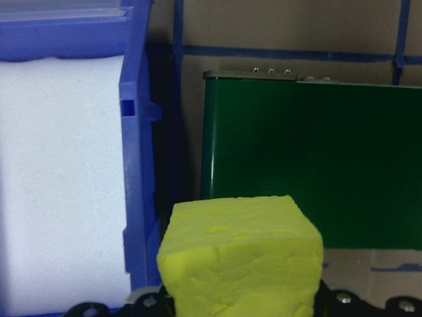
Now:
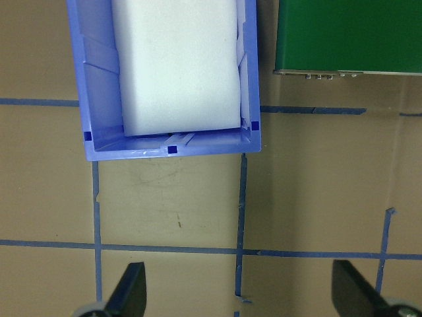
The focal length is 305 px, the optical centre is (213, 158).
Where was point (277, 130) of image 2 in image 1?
hidden
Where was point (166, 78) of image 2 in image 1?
[50, 240]
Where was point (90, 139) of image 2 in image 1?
out of view
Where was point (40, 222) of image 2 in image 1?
out of view
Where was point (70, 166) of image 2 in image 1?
out of view
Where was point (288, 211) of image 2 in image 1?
out of view
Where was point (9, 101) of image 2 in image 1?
out of view
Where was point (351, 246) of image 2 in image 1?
out of view
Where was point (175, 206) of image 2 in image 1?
out of view
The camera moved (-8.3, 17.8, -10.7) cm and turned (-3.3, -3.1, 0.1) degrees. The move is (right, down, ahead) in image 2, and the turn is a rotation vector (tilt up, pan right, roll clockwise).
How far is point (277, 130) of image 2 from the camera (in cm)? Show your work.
Same point in image 1: hidden, so can't triangulate
Depth ~ 47.7 cm
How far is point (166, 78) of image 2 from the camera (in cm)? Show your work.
Same point in image 1: (50, 240)
Lens distortion: small
Without the rotation = (50, 240) rotated by (3.3, 3.1, -0.1) degrees = (73, 220)
Parallax in y = 220 - 78 = 142 px
Pixels from centre = 220 - 158 = 62 px
Depth = (focal length * move down - pixels from centre * move ahead) / parallax = (305 * 17.8 - 62 * (-10.7)) / 142 = (5429 - (-663.4)) / 142 = 6092.4 / 142 = 42.9 cm
